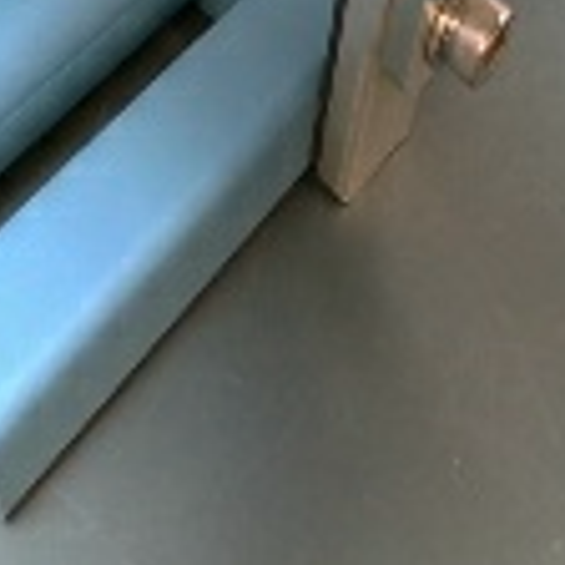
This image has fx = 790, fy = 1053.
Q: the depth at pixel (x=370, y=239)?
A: ~5 inches.
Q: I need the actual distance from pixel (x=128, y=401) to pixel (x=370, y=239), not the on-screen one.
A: ~2 inches.
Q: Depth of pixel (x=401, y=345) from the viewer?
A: ~5 inches.
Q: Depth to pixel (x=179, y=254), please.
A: ~4 inches.
